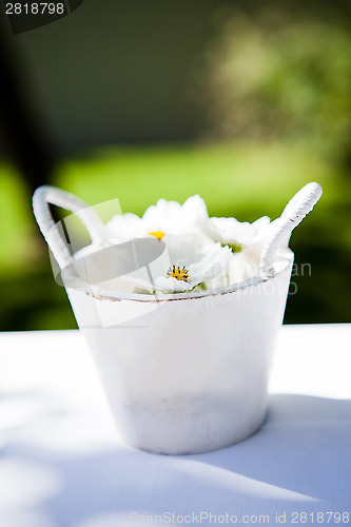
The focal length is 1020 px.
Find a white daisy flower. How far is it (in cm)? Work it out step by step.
Position in the image: (181, 265)
Endpoints: (124, 278), (230, 250)
Size in pixels = √((230 − 124)² + (278 − 250)²) = 110 px
True size ≈ 6.1 cm
Distance = focal length × true size ÷ size in pixels = 1020 × 6.1 ÷ 110 = 56.6 cm
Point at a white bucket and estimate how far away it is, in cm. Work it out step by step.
Position in the image: (177, 347)
Endpoints: (34, 208), (264, 414)
Size in pixels = √((264 − 34)² + (414 − 208)²) = 309 px
True size ≈ 17.0 cm
Distance = focal length × true size ÷ size in pixels = 1020 × 17.0 ÷ 309 = 56.1 cm
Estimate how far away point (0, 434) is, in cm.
60.6
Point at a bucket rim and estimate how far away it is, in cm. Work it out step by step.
Position in the image: (159, 296)
Endpoints: (66, 288), (292, 262)
Size in pixels = √((292 − 66)² + (288 − 262)²) = 227 px
True size ≈ 12.4 cm
Distance = focal length × true size ÷ size in pixels = 1020 × 12.4 ÷ 227 = 55.7 cm
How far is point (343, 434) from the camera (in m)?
0.583
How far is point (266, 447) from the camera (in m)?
0.579
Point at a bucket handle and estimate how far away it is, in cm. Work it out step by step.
Position in the image: (288, 225)
Endpoints: (260, 274), (314, 182)
Size in pixels = √((314 − 260)² + (274 − 182)²) = 107 px
True size ≈ 5.6 cm
Distance = focal length × true size ÷ size in pixels = 1020 × 5.6 ÷ 107 = 53.4 cm
